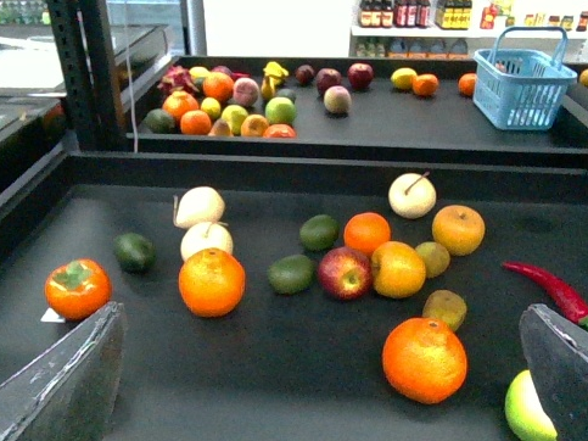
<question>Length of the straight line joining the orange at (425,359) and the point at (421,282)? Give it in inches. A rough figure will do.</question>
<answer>approx 8 inches</answer>
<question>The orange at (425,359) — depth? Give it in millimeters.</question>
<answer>The orange at (425,359) sits about 565 millimeters away.</answer>
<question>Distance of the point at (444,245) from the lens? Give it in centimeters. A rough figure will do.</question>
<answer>85 centimeters, roughly.</answer>
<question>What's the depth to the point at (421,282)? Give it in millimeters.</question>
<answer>745 millimeters or so.</answer>
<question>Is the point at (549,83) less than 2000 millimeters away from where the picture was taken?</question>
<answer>yes</answer>
